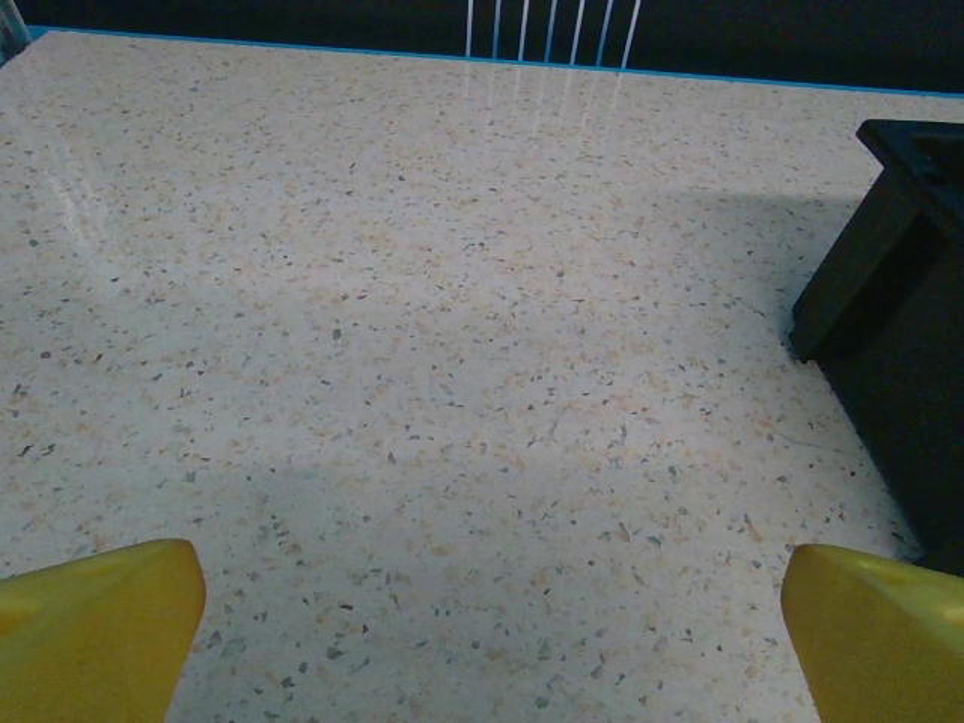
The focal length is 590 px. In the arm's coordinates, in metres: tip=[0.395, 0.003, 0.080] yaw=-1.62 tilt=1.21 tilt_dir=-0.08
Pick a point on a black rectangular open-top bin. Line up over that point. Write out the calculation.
Black rectangular open-top bin: pixel (878, 315)
Going straight down, the gripper lands at: (465, 687)
Offset right in the picture: about 0.130 m
Offset up in the picture: about 0.104 m
Picture right, in the arm's axes = (cos(yaw), sin(yaw)) = (cos(-1.62), sin(-1.62)) = (-0.049, -0.999)
Picture up, in the arm's axes = (-sin(yaw), cos(yaw)) = (0.999, -0.049)
Move = offset right * picture right + offset up * picture up = 0.130 * (-0.049, -0.999) + 0.104 * (0.999, -0.049) = (0.098, -0.135) m
Goal = tip + move = (0.395, 0.003) + (0.098, -0.135) = (0.493, -0.132) m
Distance to move = sqrt(0.098^2 + (-0.135)^2) = 0.167 m
Already lined up (within 0.02 m)? 0.167 >= 0.02, so no
